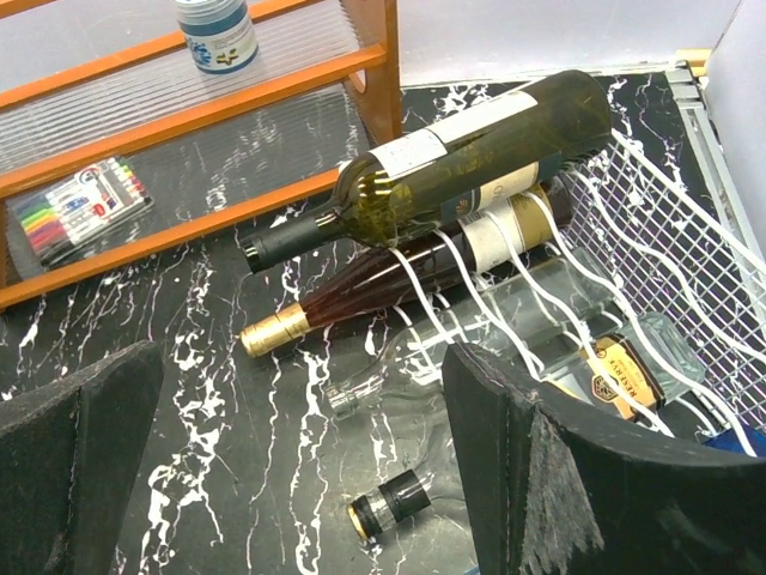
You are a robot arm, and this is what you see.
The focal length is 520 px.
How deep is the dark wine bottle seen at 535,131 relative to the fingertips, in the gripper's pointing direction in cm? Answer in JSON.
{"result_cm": 24.4}
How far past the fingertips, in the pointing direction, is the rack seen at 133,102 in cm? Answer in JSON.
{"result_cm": 37.9}
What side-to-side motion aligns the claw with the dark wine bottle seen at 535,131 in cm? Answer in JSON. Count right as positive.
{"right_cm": 15.9}
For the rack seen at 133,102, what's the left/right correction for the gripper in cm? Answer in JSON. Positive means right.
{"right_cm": -17.6}
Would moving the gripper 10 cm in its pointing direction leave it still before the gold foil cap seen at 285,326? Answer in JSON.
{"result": true}
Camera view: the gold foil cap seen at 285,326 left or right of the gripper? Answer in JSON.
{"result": "left"}
